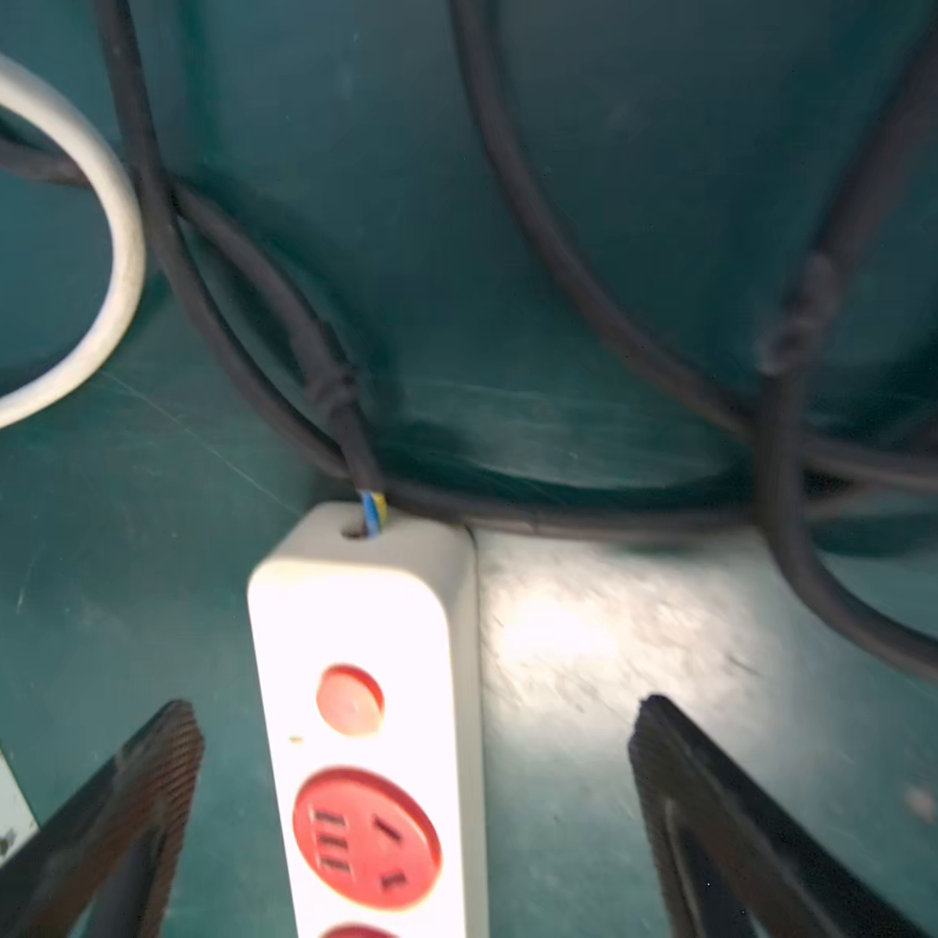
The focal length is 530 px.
> How long is a straight line from the fingertips to the power strip at (365, 610)?
Something like 2.4 centimeters.
